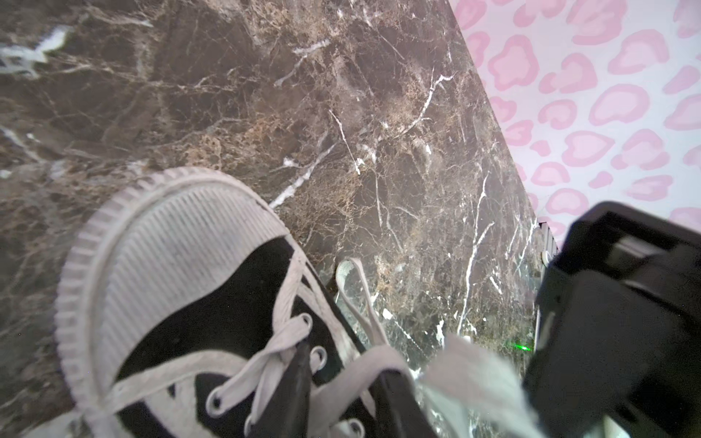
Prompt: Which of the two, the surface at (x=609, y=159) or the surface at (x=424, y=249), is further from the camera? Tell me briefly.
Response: Looks like the surface at (x=609, y=159).

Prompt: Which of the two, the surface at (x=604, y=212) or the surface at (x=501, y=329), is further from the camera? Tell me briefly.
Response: Looks like the surface at (x=501, y=329).

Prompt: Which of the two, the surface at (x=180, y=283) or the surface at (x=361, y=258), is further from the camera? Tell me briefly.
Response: Looks like the surface at (x=361, y=258).

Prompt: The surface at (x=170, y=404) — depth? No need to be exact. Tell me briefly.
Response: Close to 81 mm.

